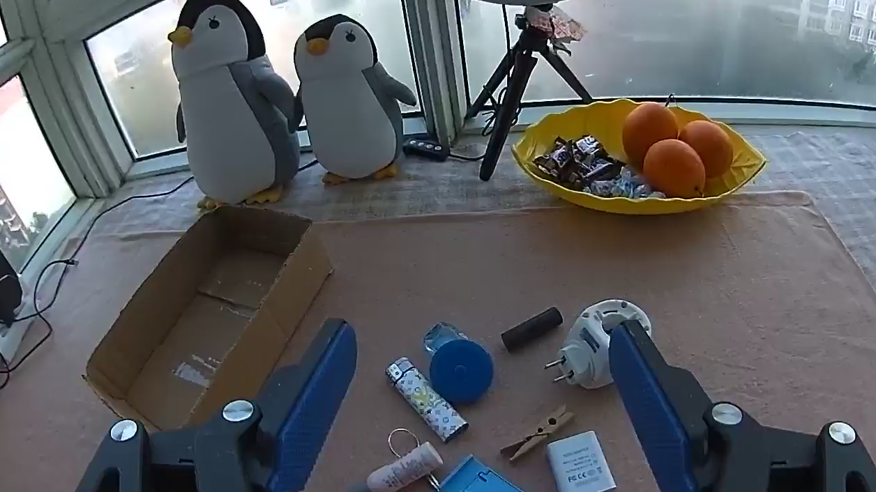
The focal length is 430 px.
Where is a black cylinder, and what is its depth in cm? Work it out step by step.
Location: (547, 320)
Endpoints: (504, 344), (560, 314)
Span in the image = sqrt((560 - 504)^2 + (344 - 314)^2) = 64 px
True span: about 5.4 cm
Depth = focal length * true span / span in the image = 430 * 5.4 / 64 = 36.3 cm
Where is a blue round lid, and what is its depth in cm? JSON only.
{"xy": [462, 368], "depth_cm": 31.5}
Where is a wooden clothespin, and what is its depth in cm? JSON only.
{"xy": [547, 424], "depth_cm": 28.1}
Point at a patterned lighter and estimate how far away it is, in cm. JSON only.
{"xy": [442, 418], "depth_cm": 29.4}
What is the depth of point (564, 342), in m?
0.321
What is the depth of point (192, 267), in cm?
41.5
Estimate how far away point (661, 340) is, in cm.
33.5
